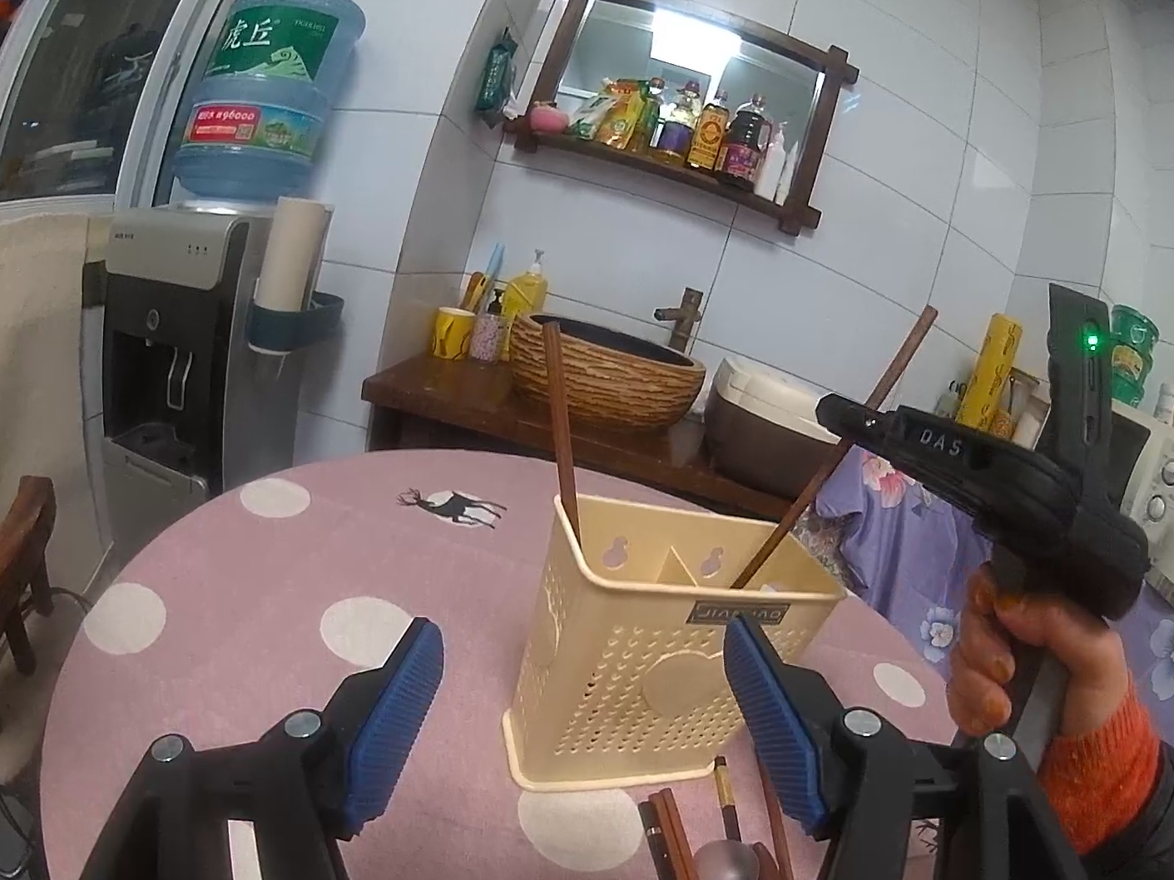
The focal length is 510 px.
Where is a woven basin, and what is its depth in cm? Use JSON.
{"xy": [631, 383], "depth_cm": 81.8}
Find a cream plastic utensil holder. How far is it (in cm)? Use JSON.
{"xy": [621, 699], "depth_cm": 22.1}
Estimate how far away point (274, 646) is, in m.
0.274
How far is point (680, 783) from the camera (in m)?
0.274
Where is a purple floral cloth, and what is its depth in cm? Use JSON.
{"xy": [913, 549], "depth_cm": 80.8}
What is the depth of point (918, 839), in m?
0.245
